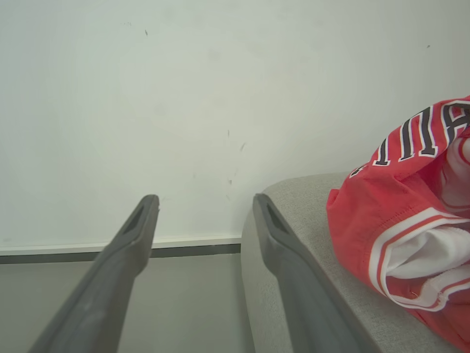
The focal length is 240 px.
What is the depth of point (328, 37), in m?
0.441
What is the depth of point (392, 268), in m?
0.197
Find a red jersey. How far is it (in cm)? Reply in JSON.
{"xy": [428, 207], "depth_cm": 17.7}
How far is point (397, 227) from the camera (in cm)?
18.2
